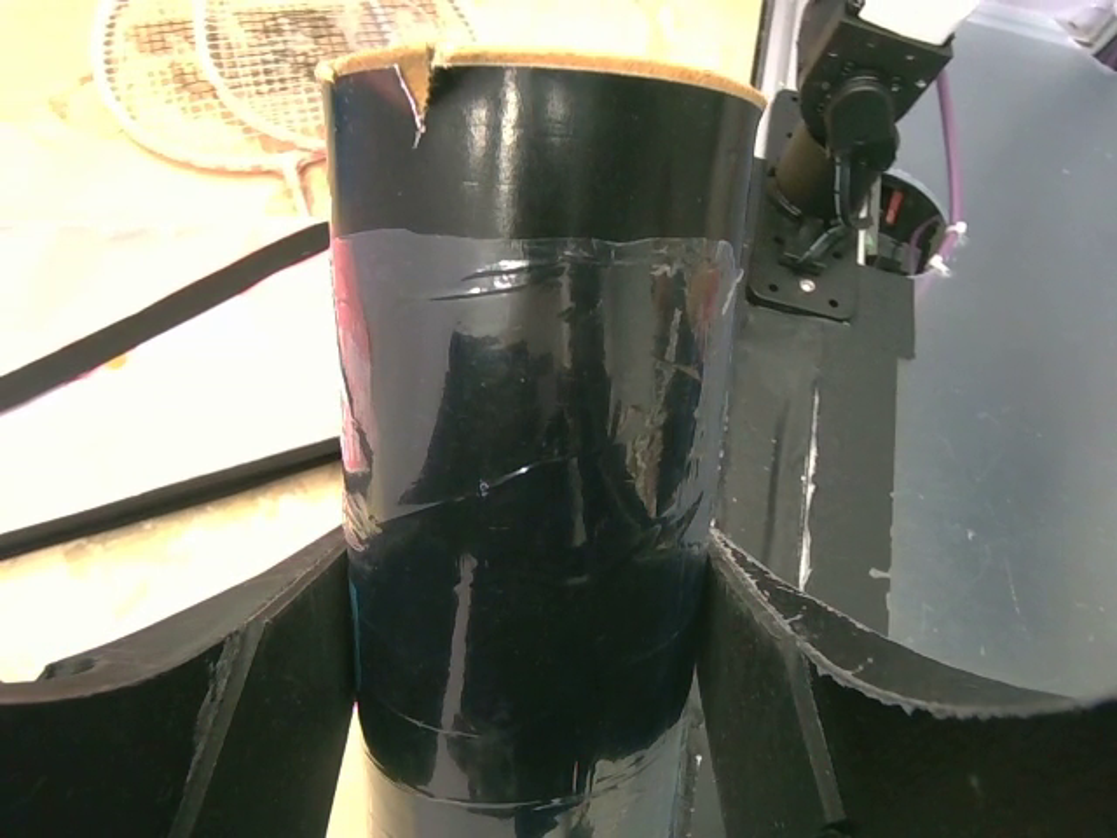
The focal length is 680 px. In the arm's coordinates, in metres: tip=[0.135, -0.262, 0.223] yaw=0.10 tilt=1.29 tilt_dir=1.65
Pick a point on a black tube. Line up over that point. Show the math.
Black tube: at (533, 350)
Where the gripper would land: (532, 537)
Error right in the picture ~ -0.003 m
Error up in the picture ~ 0.002 m
Picture right, in the arm's axes = (cos(yaw), sin(yaw)) = (cos(0.10), sin(0.10)) = (0.995, 0.100)
Picture up, in the arm's axes = (-sin(yaw), cos(yaw)) = (-0.100, 0.995)
Move = error right * picture right + error up * picture up = -0.003 * (0.995, 0.100) + 0.002 * (-0.100, 0.995) = (-0.003, 0.002) m
Target = tip + move = (0.135, -0.262) + (-0.003, 0.002) = (0.132, -0.260) m
Distance to move = sqrt((-0.003)**2 + 0.002**2) = 0.004 m
Lined up before the move (within 0.02 m)? 0.004 < 0.02, so yes
